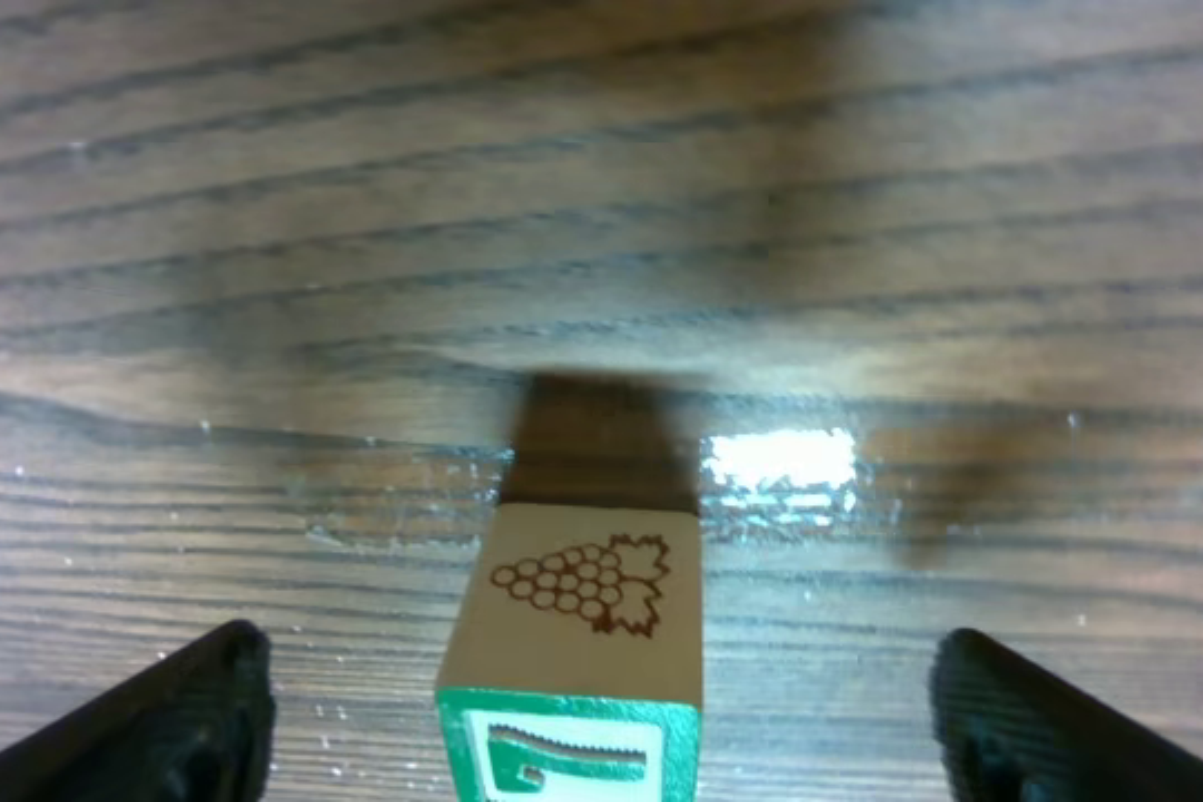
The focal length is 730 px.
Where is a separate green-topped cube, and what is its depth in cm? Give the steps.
Pixel: (569, 678)
Edge pixels: (448, 652), (700, 652)
Size in the image = 700 - 448 = 252 px
True size ≈ 2.8 cm
Depth = focal length · true size / size in the image = 730 · 2.8 / 252 = 8.1 cm
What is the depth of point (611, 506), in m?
0.103
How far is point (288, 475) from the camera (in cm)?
10.6
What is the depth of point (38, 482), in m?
0.111
